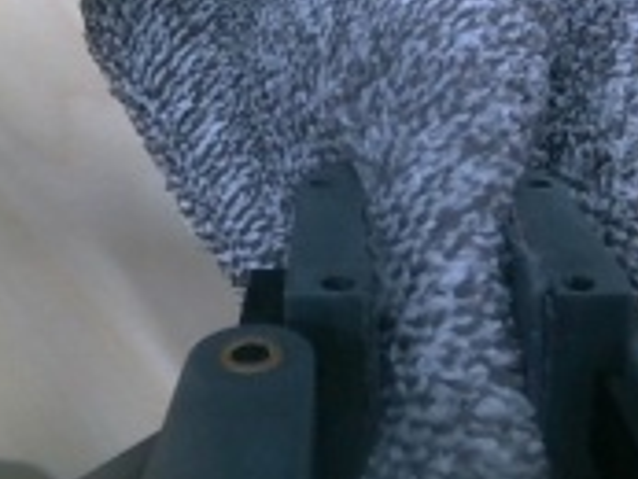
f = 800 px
Which of the two, the point at (153, 116) or the point at (49, 270), is further from the camera? Tell me briefly.
The point at (49, 270) is further.

For this image, determine the depth of the point at (521, 473). Round it. Tell me briefly.
The camera is 8 centimeters from the point at (521, 473).

distance from camera to the point at (518, 418)? Round it. Tell me briefly.
About 8 centimeters from the camera.

Where along the depth axis is the point at (164, 241), counting from the camera? Round it. Tell me briefly.
It's 20 centimeters away.

In three-dimensional space, how far apart are the point at (49, 270) and the point at (521, 473)? Round it. Tell me briefly.
Around 15 centimeters, point to point.

Compare the depth of the point at (466, 71) and the point at (621, 329). Which is farther? Tell me briefly.
I'd go with the point at (466, 71).

